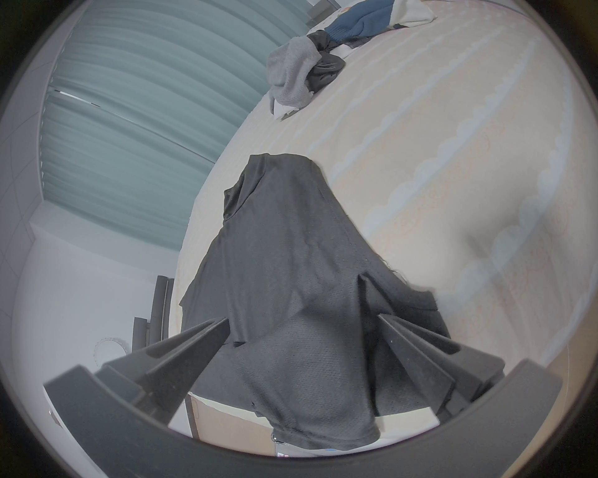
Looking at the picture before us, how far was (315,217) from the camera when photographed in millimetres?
163

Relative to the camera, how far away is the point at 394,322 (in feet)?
0.24

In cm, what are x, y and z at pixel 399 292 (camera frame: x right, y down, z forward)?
(6.3, 3.4, 8.9)

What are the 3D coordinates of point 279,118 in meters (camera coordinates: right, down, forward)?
(-0.048, -0.300, 0.343)

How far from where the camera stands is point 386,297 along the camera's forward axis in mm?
94

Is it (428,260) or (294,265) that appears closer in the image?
(428,260)

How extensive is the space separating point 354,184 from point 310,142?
5.11 inches

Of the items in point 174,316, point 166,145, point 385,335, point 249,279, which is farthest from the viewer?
point 166,145

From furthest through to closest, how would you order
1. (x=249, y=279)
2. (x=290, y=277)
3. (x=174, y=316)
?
(x=174, y=316) > (x=249, y=279) > (x=290, y=277)

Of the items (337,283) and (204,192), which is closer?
(337,283)

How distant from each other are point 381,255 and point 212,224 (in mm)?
510

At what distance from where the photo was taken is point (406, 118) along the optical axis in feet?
0.39

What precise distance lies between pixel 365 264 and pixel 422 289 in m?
0.04

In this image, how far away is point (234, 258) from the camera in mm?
259

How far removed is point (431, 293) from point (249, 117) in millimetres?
1172

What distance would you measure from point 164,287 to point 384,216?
2.61m

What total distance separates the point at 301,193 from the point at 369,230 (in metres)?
0.10

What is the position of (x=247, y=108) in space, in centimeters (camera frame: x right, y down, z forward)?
(-44.4, -112.7, 112.2)

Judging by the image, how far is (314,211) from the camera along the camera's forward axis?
0.17 meters

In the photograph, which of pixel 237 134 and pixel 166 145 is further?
pixel 166 145

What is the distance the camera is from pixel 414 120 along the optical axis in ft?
0.37

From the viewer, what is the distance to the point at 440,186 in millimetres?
88

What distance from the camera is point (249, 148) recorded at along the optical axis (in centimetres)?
47.5
